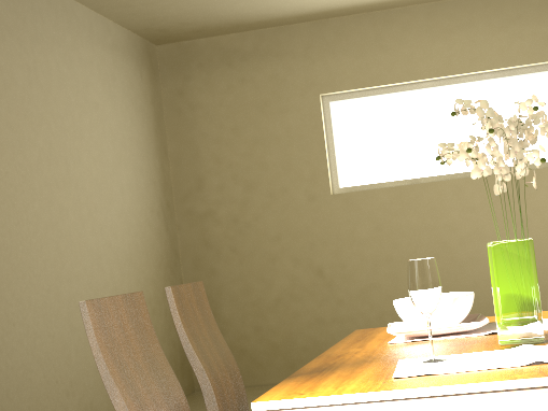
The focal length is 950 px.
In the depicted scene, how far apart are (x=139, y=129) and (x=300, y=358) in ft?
7.56

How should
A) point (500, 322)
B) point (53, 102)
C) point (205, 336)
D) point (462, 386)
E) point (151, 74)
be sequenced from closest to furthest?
1. point (462, 386)
2. point (500, 322)
3. point (205, 336)
4. point (53, 102)
5. point (151, 74)

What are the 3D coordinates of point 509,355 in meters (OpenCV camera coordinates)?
(0.51, 0.33, 2.05)

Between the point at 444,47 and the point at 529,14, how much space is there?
0.72 meters

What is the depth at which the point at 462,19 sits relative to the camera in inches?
305

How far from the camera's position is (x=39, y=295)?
18.7 ft

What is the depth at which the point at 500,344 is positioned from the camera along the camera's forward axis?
2.27m

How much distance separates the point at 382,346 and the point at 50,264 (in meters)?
3.70

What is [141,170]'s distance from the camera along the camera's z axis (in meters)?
7.60

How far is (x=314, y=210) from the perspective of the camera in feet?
26.2

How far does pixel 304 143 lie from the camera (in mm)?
8018

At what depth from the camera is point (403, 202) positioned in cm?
781

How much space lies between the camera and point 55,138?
6.18m

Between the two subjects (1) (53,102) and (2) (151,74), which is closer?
(1) (53,102)

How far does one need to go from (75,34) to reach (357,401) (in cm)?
536

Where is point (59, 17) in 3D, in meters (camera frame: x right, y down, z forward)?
(-1.42, -1.25, 6.48)

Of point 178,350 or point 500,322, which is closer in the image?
point 500,322

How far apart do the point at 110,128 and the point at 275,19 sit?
1.72 metres

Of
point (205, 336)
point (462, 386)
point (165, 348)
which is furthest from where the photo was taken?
point (165, 348)

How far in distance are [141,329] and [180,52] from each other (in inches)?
240

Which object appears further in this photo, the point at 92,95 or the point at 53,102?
the point at 92,95

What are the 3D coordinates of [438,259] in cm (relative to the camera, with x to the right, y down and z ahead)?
(135, 44, 773)

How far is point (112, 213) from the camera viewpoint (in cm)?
693
